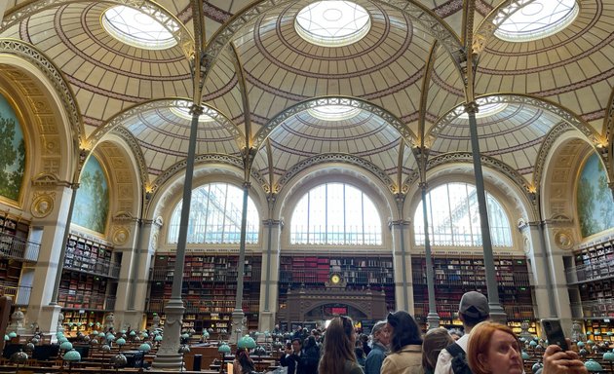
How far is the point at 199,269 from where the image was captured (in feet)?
82.8

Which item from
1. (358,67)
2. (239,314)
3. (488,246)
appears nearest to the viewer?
(488,246)

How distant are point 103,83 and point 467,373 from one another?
20609mm

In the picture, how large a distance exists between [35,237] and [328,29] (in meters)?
16.3

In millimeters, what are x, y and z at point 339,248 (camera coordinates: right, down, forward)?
(2134, 4046, 25453)

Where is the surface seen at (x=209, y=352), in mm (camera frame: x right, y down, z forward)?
(-3259, 5496, 12953)

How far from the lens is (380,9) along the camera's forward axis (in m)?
15.9

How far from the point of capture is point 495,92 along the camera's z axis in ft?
62.1

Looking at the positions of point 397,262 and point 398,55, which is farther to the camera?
point 397,262

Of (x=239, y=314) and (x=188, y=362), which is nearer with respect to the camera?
(x=188, y=362)

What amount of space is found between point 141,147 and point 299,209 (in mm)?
10806

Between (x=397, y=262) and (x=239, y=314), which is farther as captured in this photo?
(x=397, y=262)

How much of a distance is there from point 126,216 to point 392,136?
56.1 ft

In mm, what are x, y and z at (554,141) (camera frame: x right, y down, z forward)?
(13822, -2535, 21781)

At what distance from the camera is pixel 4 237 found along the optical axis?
15906 millimetres

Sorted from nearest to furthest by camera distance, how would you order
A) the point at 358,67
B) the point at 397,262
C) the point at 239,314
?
the point at 239,314
the point at 358,67
the point at 397,262

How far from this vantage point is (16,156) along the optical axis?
17219 millimetres

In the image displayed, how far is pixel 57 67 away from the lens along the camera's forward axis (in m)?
16.8

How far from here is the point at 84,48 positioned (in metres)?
17.3

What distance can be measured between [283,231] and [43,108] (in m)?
14.9

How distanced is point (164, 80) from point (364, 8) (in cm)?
1019

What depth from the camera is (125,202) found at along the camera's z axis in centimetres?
2427

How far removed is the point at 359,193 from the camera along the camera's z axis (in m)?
27.0
